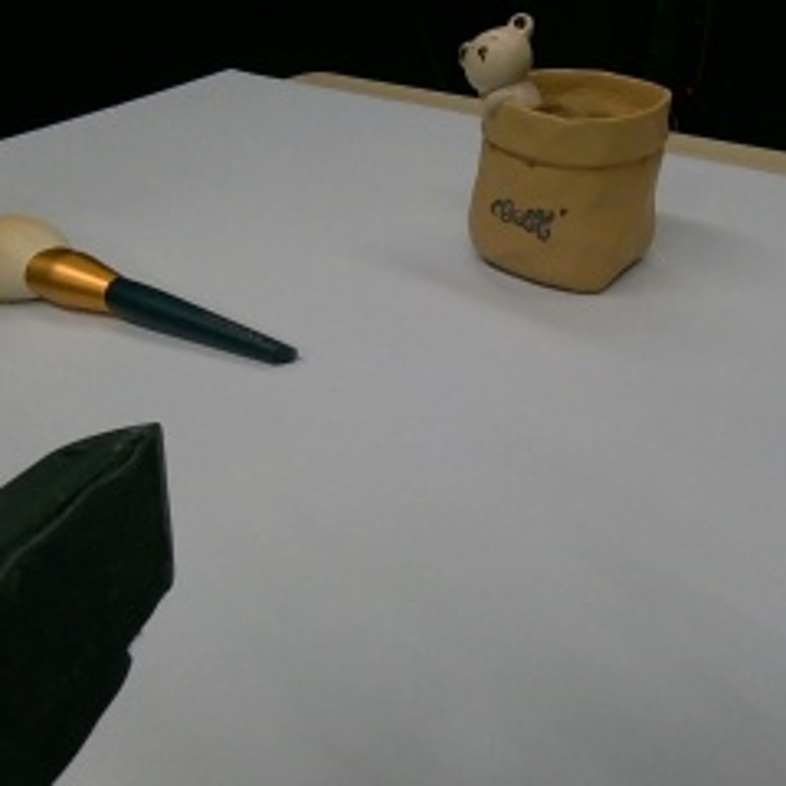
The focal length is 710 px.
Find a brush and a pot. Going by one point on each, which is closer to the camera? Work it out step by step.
Brush: at (103, 289), depth ≈ 31.6 cm
Pot: at (564, 175), depth ≈ 28.6 cm
Compare the depths: 28.6 < 31.6
Answer: pot
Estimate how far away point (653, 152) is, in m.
0.289
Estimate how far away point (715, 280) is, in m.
0.320
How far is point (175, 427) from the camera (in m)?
0.262
